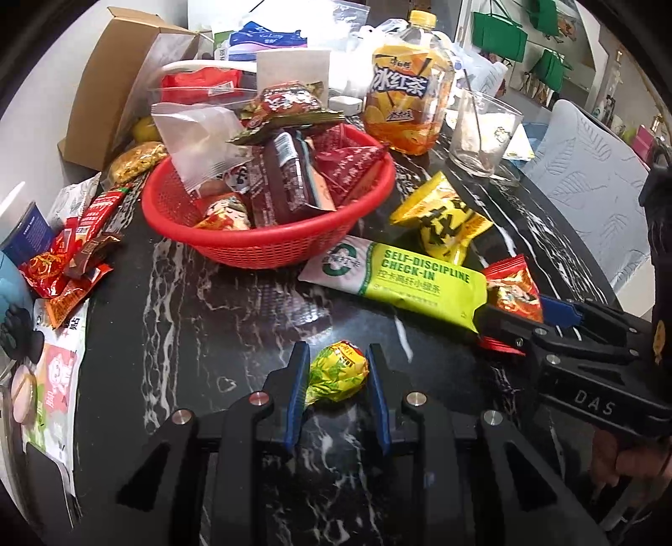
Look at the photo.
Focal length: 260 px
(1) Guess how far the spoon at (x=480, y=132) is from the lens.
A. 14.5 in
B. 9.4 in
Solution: B
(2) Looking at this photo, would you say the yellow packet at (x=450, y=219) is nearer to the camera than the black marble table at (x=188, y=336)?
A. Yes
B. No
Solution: B
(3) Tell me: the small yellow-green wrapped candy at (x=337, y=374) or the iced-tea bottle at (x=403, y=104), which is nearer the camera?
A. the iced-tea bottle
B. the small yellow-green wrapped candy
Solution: B
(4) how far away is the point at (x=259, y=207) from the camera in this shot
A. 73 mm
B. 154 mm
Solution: B
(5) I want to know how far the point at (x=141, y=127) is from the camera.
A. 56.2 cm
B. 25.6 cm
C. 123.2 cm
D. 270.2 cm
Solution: B
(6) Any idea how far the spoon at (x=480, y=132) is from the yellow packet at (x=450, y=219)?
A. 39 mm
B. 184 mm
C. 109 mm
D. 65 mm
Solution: B
